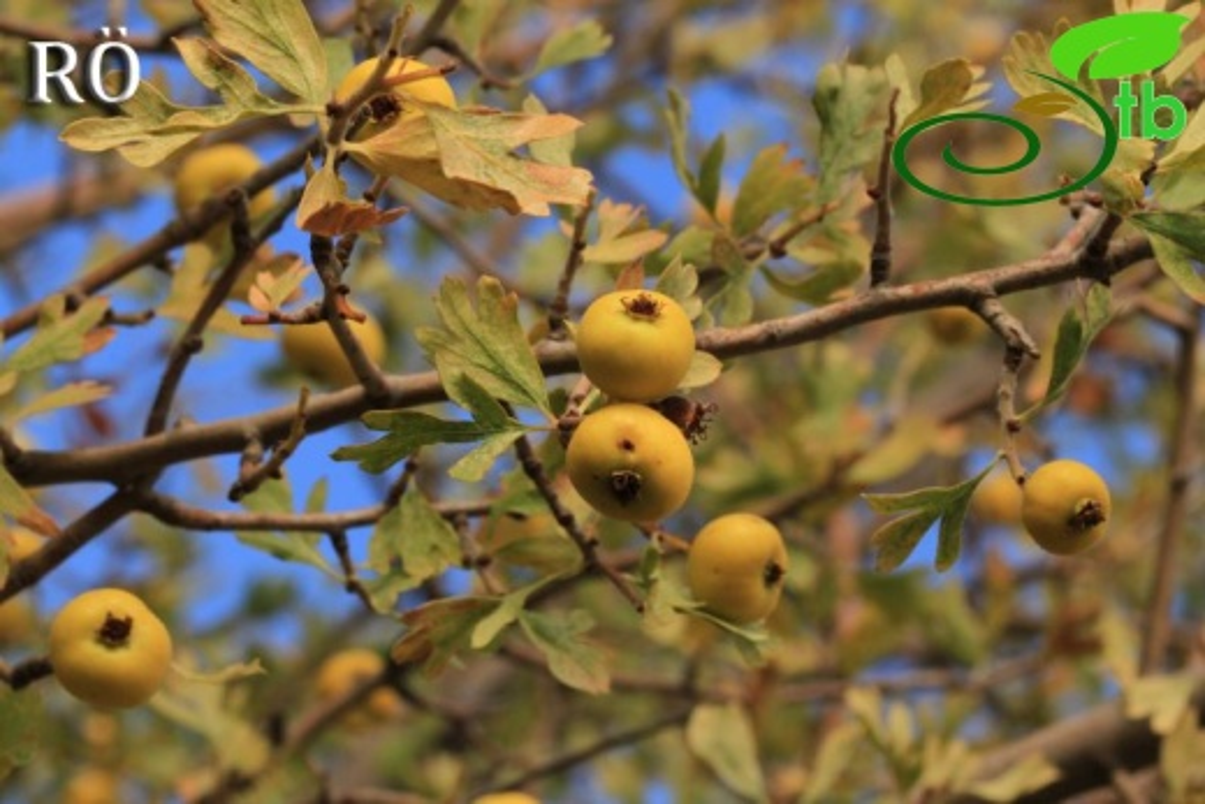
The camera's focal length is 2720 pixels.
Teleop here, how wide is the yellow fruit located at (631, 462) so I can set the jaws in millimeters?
Around 20 millimeters
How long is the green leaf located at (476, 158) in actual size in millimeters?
Around 38 millimeters
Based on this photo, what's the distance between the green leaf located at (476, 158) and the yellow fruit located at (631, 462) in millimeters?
Around 52 millimeters
